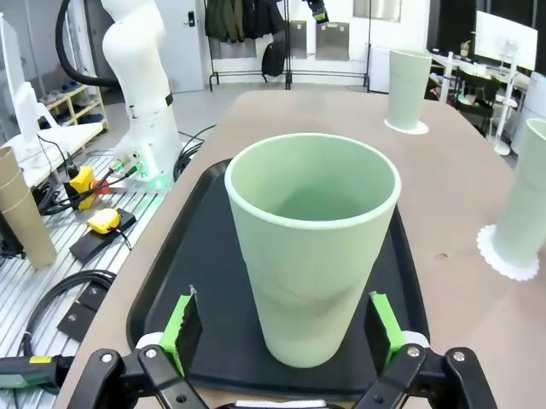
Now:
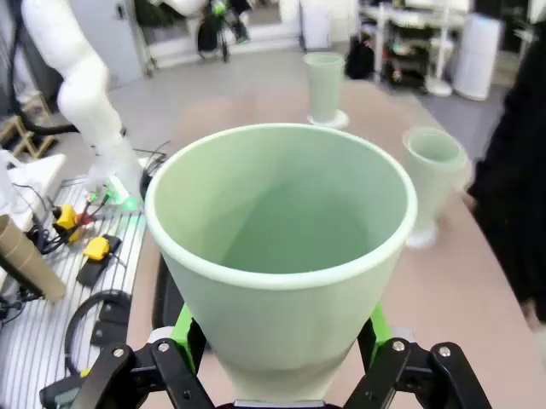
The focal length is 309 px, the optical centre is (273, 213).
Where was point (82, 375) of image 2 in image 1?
[33, 360]
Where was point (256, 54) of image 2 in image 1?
[319, 87]
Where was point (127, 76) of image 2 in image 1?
[188, 84]
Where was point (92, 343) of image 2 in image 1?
[60, 328]
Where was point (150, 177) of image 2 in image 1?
[189, 160]
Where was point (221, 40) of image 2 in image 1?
[286, 67]
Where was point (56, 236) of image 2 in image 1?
[65, 198]
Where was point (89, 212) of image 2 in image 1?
[108, 180]
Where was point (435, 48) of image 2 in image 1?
[499, 106]
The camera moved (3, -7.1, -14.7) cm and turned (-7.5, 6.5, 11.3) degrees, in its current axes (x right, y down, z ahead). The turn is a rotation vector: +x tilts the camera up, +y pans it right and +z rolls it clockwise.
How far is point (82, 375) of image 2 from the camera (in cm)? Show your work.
Match in image 1: (33, 360)
Lens distortion: too large to triangulate
Depth by eye ≈ 44.5 cm
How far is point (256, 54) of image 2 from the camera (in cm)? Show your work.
Match in image 1: (319, 87)
Lens distortion: too large to triangulate
Depth by eye ≈ 360.5 cm
